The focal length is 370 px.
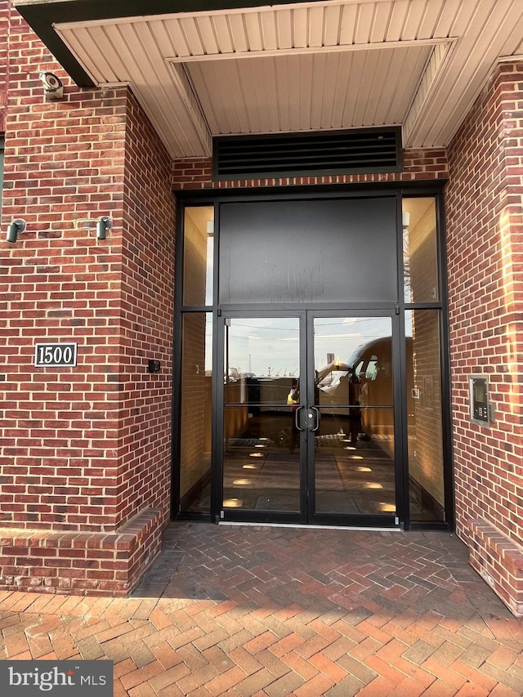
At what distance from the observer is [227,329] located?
3992 millimetres

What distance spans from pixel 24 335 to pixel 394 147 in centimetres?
390

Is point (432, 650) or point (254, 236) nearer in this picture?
point (432, 650)

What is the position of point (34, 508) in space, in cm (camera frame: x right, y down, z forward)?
(-174, 123, 281)

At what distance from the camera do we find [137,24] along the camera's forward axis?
2.45m

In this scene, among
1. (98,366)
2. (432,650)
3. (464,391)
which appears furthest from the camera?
(464,391)

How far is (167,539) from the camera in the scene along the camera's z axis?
137 inches

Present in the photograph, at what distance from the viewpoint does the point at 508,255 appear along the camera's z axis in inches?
109

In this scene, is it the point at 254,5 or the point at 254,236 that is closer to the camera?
the point at 254,5

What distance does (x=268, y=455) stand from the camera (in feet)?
12.9

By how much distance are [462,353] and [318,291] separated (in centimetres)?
152

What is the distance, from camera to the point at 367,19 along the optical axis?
2.42 metres

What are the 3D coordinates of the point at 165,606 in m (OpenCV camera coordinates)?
(-0.66, 1.76, 2.50)

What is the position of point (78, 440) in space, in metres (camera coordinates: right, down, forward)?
(-1.40, 0.71, 2.81)

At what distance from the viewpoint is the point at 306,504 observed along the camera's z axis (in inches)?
148

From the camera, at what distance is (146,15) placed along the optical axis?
2381 mm

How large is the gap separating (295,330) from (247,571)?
225 centimetres

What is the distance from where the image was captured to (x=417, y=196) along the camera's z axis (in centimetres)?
398

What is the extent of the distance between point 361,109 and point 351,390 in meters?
2.75

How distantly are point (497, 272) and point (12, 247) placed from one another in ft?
12.7

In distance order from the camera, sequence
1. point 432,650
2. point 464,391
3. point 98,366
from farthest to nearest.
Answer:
point 464,391 → point 98,366 → point 432,650

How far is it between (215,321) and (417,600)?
2971 mm
